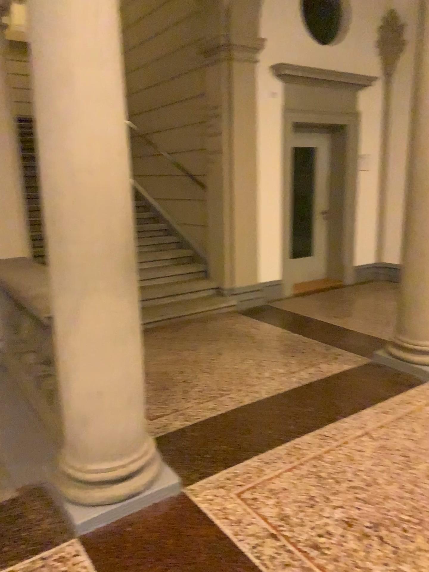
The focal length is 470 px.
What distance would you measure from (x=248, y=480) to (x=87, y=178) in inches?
64.3

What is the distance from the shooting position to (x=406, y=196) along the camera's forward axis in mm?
3590

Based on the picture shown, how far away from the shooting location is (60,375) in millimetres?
2098

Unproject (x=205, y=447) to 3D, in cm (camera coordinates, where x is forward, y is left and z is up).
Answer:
(269, 5, -95)

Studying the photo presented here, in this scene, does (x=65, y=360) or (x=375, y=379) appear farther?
(x=375, y=379)

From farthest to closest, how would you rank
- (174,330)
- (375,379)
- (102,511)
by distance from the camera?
(174,330)
(375,379)
(102,511)

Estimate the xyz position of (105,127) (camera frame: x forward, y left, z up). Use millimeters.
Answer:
(1953, 447, 628)

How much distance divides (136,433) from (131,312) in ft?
1.93

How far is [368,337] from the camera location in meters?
4.29

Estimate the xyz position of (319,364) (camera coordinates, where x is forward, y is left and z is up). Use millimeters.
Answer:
(3865, -864, -689)

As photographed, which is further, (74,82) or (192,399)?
(192,399)

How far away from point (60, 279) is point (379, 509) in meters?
1.75

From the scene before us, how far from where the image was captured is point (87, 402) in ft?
6.92

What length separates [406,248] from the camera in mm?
3643

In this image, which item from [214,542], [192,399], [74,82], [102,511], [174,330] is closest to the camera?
[74,82]

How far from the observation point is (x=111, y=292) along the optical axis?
81.6 inches

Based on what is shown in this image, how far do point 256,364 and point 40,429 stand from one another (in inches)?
69.2

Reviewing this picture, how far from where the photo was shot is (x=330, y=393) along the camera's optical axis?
3.33m

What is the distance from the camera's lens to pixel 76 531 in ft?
6.81

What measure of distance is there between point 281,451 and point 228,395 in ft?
2.60

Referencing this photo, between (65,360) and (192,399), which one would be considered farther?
(192,399)

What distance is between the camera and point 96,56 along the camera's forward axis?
1.88 m

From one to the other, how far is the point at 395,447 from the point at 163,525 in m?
1.36
